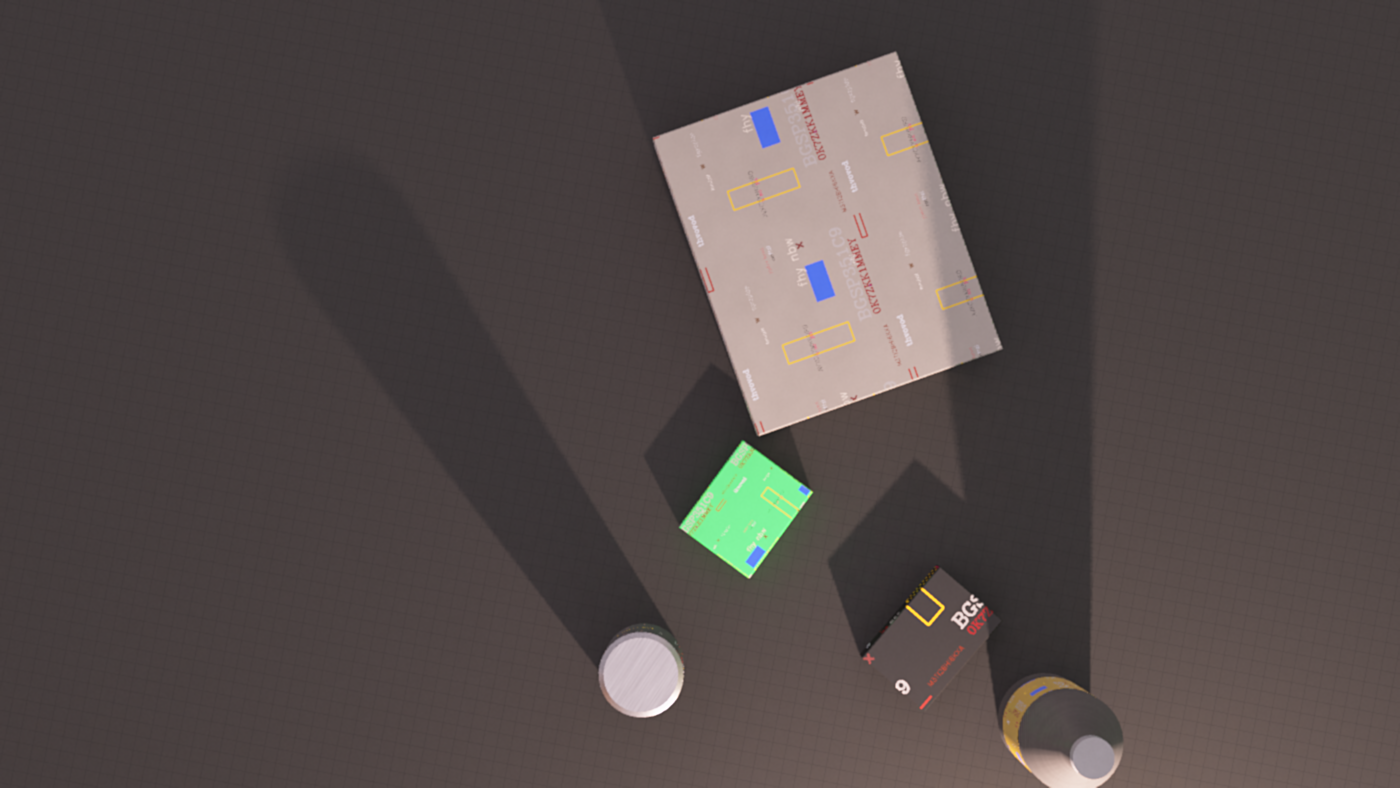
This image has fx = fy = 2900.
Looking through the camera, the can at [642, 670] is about two hundred twenty-five centimetres away.
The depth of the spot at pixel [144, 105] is two hundred thirty-nine centimetres.
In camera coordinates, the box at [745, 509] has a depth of two hundred thirty-five centimetres.
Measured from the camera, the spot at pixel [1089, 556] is two hundred thirty-eight centimetres away.
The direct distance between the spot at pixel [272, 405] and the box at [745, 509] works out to forty centimetres.
